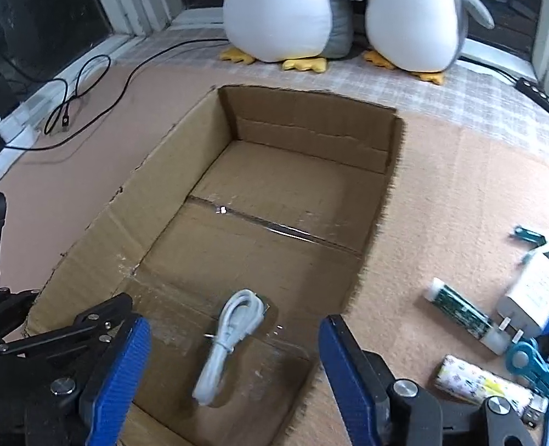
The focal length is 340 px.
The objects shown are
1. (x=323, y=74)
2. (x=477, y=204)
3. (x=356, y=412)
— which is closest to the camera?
(x=356, y=412)

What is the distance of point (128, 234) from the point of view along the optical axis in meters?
0.239

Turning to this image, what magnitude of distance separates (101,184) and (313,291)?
248mm

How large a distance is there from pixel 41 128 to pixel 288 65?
395mm

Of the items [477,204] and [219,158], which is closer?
[477,204]

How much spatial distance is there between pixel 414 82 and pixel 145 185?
1.086 feet

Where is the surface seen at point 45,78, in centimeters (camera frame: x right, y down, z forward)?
(-41.2, -27.4, 47.8)

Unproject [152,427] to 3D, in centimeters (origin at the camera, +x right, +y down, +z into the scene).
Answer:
(-7.0, 12.4, 16.8)

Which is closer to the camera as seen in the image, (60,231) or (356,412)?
(356,412)

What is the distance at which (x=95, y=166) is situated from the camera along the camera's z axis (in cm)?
34.6

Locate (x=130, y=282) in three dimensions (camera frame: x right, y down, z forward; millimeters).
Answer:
(-111, 46, 243)

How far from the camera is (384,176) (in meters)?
0.270

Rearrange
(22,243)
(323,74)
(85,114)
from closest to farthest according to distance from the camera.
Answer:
(22,243), (323,74), (85,114)

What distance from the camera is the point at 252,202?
27.3 centimetres

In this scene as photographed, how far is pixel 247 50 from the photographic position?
413 millimetres

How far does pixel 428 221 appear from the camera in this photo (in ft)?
0.815

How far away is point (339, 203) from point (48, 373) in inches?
8.81

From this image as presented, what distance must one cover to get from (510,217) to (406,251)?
109 mm

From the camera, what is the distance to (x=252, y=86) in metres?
0.273

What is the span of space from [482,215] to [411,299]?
0.338ft

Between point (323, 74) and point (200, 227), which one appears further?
point (323, 74)

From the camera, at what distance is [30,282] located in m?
0.262

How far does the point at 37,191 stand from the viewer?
340mm
